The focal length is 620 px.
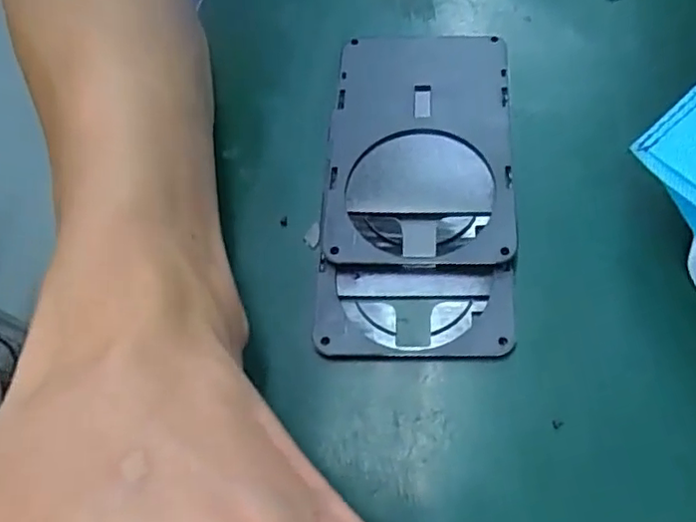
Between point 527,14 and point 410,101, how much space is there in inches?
2.72

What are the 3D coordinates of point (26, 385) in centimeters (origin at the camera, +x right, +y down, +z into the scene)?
(-6.6, 2.5, 13.7)

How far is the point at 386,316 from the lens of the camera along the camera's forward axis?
0.702ft

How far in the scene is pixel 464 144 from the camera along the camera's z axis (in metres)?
0.228

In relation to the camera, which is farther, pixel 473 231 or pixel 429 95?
pixel 429 95

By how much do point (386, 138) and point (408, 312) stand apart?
0.068m

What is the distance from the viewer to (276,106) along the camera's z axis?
252 mm

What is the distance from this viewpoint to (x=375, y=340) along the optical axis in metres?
0.210

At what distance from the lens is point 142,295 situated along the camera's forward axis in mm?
157

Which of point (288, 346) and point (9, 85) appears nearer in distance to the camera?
point (288, 346)

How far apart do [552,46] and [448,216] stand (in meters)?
0.097

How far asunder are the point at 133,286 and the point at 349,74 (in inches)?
5.25

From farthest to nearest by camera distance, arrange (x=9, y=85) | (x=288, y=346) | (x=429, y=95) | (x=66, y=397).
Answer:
(x=9, y=85) → (x=429, y=95) → (x=288, y=346) → (x=66, y=397)

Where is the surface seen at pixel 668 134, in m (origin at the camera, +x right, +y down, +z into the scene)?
(0.100, -0.039, 0.185)

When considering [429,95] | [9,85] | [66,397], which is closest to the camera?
[66,397]

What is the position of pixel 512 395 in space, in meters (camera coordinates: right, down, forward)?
(0.054, 0.044, 0.203)

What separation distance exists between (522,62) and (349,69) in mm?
71

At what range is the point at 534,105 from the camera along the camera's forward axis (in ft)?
0.810

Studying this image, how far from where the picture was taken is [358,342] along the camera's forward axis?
0.209 m

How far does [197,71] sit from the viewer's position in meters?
0.239

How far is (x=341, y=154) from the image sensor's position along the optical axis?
23.4 cm

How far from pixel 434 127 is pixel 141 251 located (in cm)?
12.0

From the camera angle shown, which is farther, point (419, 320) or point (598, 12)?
point (598, 12)
